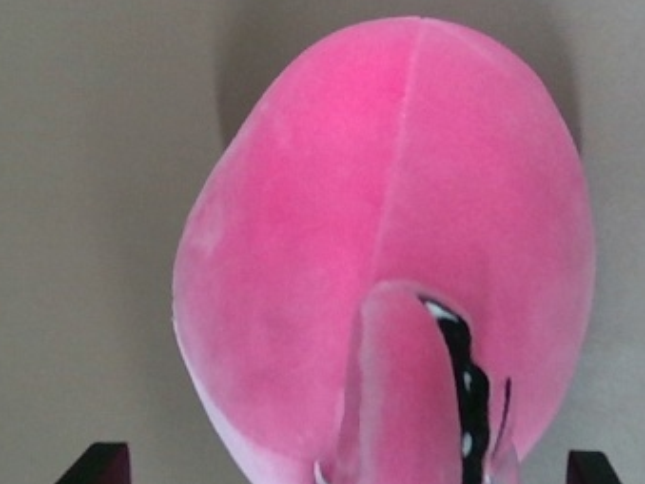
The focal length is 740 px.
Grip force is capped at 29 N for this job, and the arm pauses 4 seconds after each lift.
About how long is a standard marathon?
About 42.2 kilometres
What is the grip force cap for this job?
29 N
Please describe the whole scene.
A soft pink plush toy with a rounded body rests on a plain greyish-brown surface. A part with black and white markings sticks up near the bottom of the view. The dark tips of a gripper show at the lower left and lower right.
How far does the camera sit from the point at <196, 223>?
0.242 m
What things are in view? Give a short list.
A pink plush toy, a plain surface, two dark gripper tips
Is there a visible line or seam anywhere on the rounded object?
Yes, a faint seam runs down the middle of its rounded body.
How far is the toy at pixel <373, 227> from the point at <86, 248>?
0.237 m
